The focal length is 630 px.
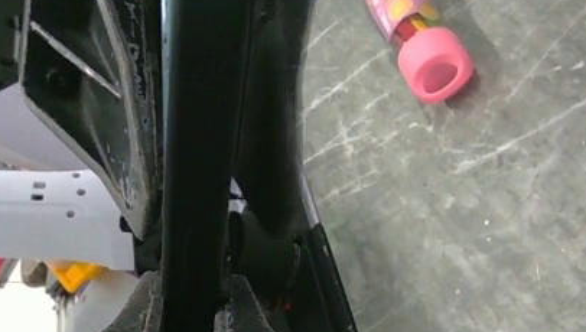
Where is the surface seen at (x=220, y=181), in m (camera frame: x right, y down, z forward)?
(-0.013, 0.003, 0.109)

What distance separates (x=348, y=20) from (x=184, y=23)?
1.701 ft

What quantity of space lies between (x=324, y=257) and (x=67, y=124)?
1.093ft

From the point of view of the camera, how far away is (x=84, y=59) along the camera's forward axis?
0.591 ft

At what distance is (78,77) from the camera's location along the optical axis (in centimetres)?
18.5

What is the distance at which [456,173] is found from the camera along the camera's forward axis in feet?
1.38

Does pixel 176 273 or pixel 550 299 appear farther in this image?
pixel 550 299

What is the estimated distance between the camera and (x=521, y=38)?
1.378 ft

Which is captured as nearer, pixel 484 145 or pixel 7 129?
pixel 484 145

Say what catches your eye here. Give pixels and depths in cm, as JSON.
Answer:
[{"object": "case", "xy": [195, 81], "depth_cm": 9.9}, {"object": "pink bottle-shaped toy", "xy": [419, 38], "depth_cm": 43.3}]

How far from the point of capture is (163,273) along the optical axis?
4.61 inches

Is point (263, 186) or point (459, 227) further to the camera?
point (459, 227)

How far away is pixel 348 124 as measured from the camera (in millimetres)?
535

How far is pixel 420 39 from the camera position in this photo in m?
0.43

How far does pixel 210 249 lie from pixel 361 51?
0.47 meters

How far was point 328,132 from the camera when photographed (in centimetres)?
55.5

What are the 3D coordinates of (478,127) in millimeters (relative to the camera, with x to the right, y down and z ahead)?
(117, -24, 420)

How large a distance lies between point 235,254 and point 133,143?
32.1cm
